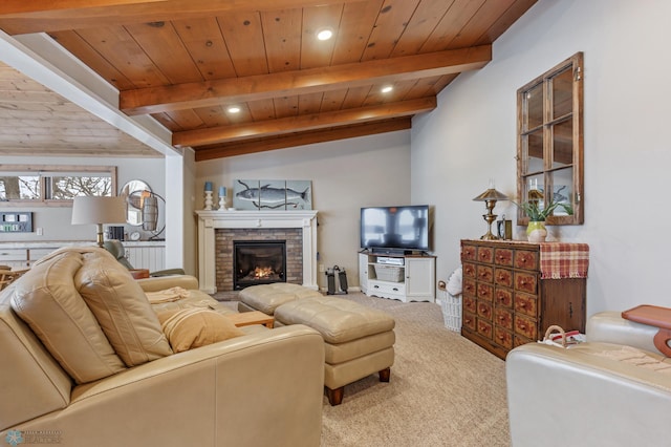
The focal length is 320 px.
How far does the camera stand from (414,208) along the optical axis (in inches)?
188

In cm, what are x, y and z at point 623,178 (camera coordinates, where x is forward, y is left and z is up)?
(209, -187, 29)

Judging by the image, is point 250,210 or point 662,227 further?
point 250,210

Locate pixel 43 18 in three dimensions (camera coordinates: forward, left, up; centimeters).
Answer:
(164, 149, 105)

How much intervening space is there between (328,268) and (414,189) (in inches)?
78.2

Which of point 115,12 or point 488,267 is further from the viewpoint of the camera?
point 488,267

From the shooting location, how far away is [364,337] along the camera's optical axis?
2.04 metres

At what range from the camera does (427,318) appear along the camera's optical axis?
149 inches

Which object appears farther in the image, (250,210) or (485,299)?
(250,210)

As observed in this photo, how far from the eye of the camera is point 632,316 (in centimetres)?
155

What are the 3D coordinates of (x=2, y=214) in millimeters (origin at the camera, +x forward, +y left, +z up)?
(4855, 5038, 135)

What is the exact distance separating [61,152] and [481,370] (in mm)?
6258

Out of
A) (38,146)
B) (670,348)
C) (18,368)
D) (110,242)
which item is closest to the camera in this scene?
(18,368)

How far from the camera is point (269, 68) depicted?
2.91 m

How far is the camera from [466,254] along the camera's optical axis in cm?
318

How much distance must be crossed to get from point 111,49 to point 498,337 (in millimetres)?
3672

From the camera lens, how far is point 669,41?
183cm

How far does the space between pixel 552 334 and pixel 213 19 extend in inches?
124

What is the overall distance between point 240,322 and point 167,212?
3.00 m

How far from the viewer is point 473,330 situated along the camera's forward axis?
9.95 ft

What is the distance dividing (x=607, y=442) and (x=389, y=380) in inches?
56.8

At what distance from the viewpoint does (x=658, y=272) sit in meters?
1.89

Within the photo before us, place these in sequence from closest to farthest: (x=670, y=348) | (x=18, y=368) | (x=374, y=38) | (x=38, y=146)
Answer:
(x=18, y=368), (x=670, y=348), (x=374, y=38), (x=38, y=146)
